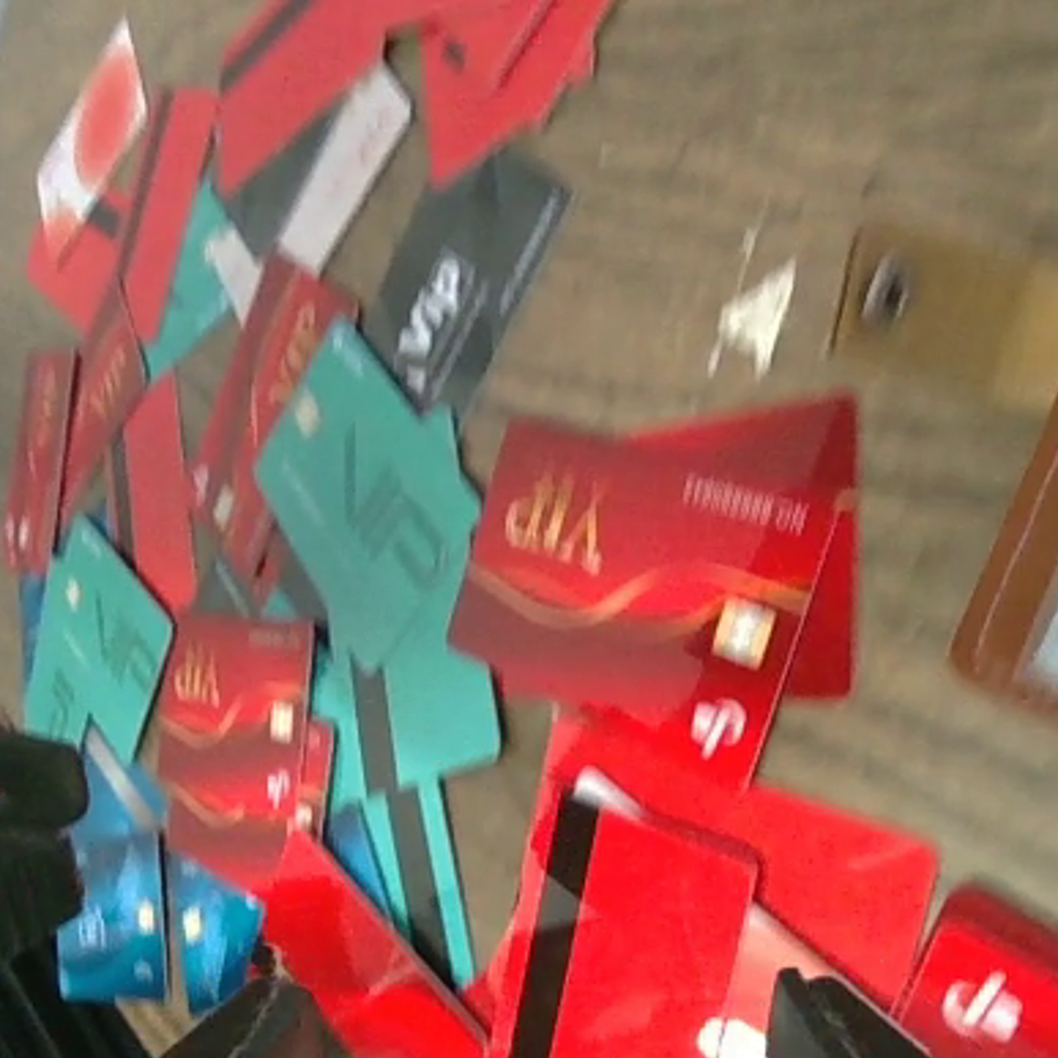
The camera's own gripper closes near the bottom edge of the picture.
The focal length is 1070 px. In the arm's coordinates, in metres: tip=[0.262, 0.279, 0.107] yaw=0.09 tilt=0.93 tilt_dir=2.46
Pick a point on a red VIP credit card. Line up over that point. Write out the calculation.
Red VIP credit card: at (643, 572)
Going straight down, the gripper lands at: (967, 951)
Offset right in the picture ≈ -0.059 m
Offset up in the picture ≈ 0.068 m
Picture right, in the arm's axes = (cos(yaw), sin(yaw)) = (cos(0.09), sin(0.09)) = (0.996, 0.090)
Picture up, in the arm's axes = (-sin(yaw), cos(yaw)) = (-0.090, 0.996)
Move = offset right × picture right + offset up × picture up = -0.059 × (0.996, 0.090) + 0.068 × (-0.090, 0.996) = (-0.065, 0.062) m
Target = tip + move = (0.262, 0.279) + (-0.065, 0.062) = (0.197, 0.341) m
Distance to move = √((-0.065)² + 0.062²) = 0.090 m
Already lined up (within 0.02 m)? 0.090 ≥ 0.02, so no
